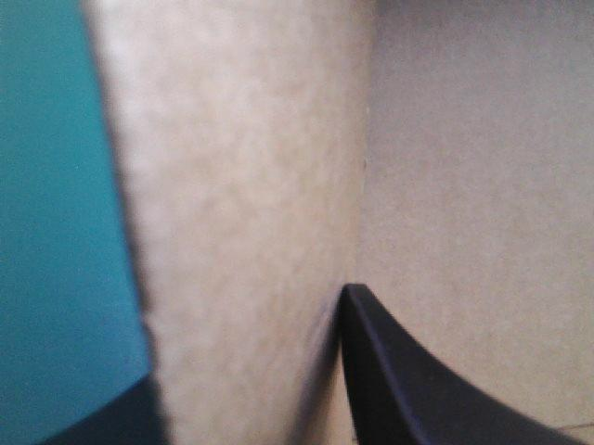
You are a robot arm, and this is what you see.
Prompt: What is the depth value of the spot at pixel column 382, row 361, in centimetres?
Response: approximately 8.1 cm

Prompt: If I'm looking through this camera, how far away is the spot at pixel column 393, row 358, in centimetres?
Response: approximately 8.1 cm

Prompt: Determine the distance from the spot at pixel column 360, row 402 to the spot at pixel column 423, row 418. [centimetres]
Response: approximately 3.8 cm

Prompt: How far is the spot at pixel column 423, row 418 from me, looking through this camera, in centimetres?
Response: approximately 6.3 cm

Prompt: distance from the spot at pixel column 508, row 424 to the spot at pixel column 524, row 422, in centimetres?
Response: approximately 0.3 cm

